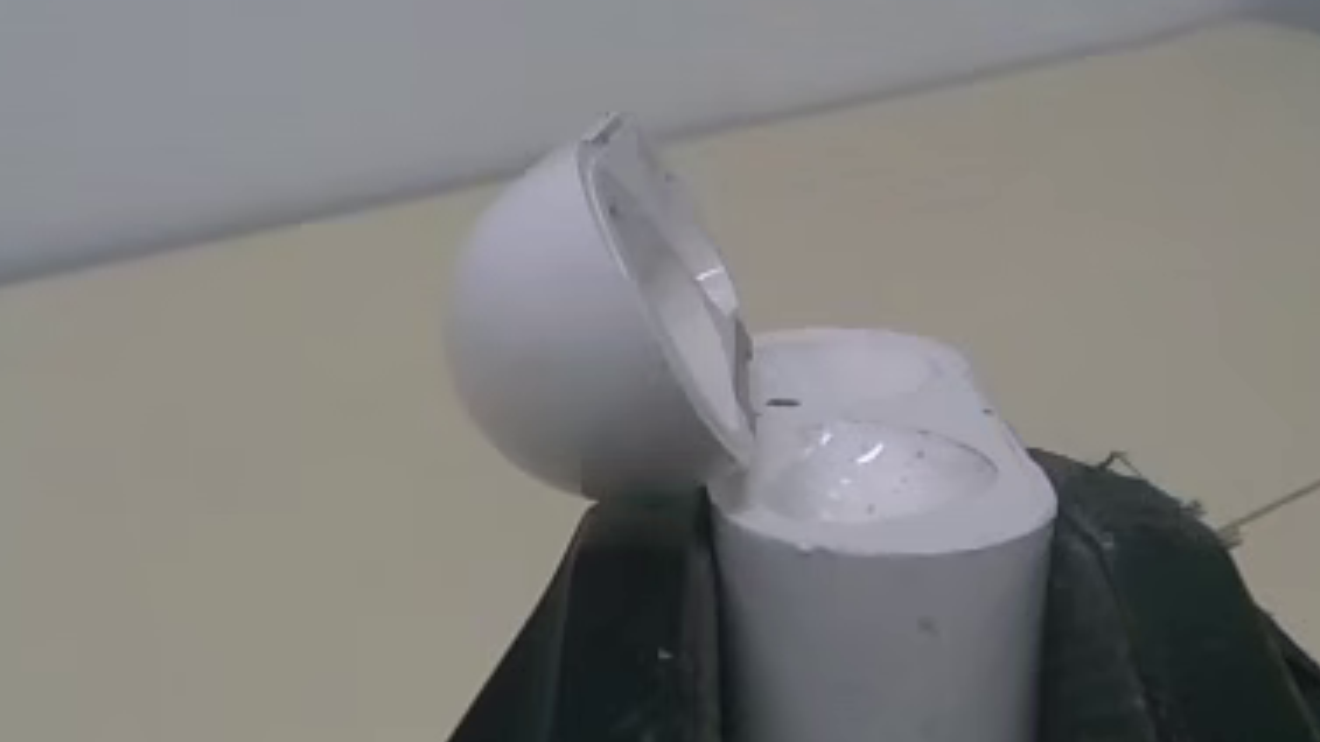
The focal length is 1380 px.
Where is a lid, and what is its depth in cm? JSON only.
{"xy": [596, 341], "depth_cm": 7.6}
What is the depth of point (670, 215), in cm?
8.9
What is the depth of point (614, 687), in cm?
6.6
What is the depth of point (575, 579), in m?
0.072
